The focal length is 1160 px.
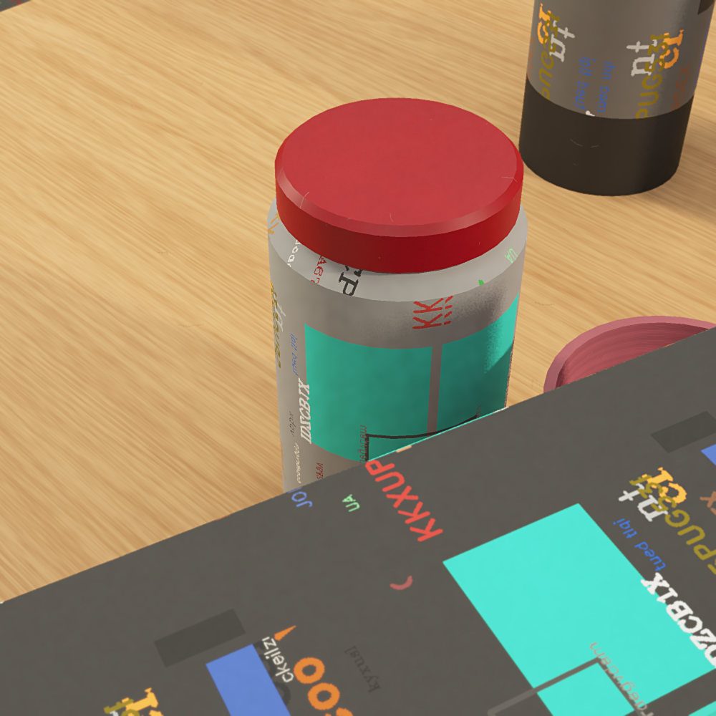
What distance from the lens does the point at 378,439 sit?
0.326 meters

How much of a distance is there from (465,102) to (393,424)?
1.008ft

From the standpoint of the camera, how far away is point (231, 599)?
6.48 inches

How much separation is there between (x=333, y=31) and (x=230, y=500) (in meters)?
0.344

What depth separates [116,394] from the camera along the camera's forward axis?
0.428 meters

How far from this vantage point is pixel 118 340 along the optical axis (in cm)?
45.0

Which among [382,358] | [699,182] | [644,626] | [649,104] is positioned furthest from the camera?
[699,182]

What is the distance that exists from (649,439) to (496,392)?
14.6 cm

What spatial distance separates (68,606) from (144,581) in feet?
0.036

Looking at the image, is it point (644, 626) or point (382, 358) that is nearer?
point (644, 626)

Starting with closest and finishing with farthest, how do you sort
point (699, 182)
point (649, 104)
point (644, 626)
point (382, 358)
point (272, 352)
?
1. point (644, 626)
2. point (382, 358)
3. point (272, 352)
4. point (649, 104)
5. point (699, 182)

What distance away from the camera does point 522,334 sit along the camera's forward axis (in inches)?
17.85

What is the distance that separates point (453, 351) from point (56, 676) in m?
0.171

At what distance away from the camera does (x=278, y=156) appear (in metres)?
0.307

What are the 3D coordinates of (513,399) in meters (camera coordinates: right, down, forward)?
(0.057, 0.015, 0.426)

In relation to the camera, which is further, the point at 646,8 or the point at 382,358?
the point at 646,8

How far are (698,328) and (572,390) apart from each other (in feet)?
0.453

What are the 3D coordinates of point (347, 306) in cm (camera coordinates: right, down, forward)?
(-0.3, -1.3, 29.6)

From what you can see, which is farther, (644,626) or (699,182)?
(699,182)

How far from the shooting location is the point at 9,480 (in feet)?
1.299

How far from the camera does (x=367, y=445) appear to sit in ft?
1.077

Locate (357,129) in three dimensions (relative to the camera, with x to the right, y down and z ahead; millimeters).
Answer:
(0, -62, 314)

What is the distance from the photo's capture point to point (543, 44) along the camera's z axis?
49.9 cm
